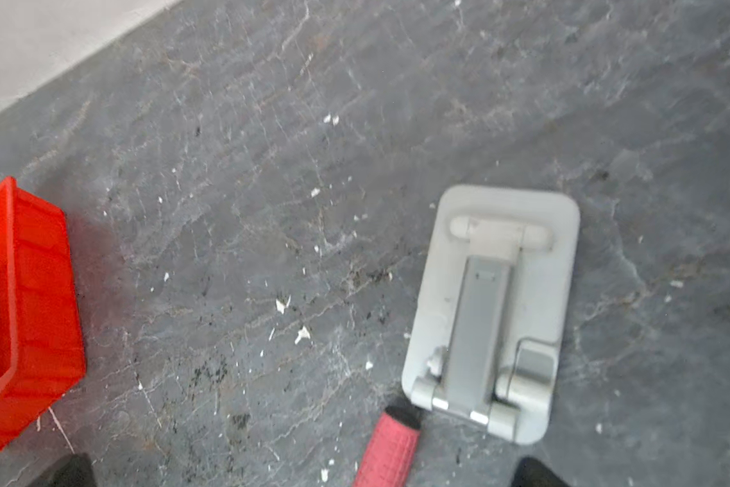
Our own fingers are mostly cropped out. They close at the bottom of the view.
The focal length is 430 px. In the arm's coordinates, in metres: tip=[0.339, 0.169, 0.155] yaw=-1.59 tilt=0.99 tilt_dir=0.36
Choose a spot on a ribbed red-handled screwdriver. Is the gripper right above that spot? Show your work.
Ribbed red-handled screwdriver: at (380, 477)
Where the gripper would land: (443, 449)
Gap right in the picture ≈ -0.027 m
Gap up in the picture ≈ -0.011 m
Picture right, in the arm's axes = (cos(yaw), sin(yaw)) = (cos(-1.59), sin(-1.59)) = (-0.019, -1.000)
Picture up, in the arm's axes = (-sin(yaw), cos(yaw)) = (1.000, -0.019)
Move = gap right × picture right + gap up × picture up = -0.027 × (-0.019, -1.000) + (-0.011) × (1.000, -0.019) = (-0.010, 0.027) m
Target = tip + move = (0.339, 0.169) + (-0.010, 0.027) = (0.329, 0.196) m
Length of the move = √((-0.010)² + 0.027²) = 0.029 m
Lined up (within 0.02 m)? 0.029 ≥ 0.02, so no
